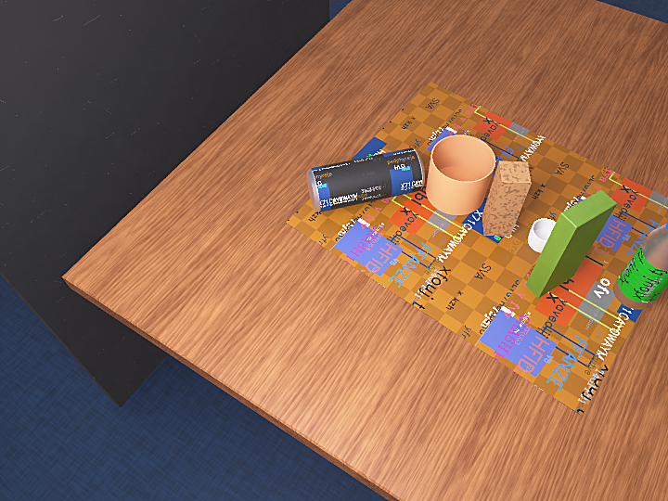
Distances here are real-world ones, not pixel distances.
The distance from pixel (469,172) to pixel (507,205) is 10.7 cm.
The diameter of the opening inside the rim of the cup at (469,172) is 7.1 cm.
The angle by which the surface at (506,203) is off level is 90°.
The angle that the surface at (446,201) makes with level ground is 89°.
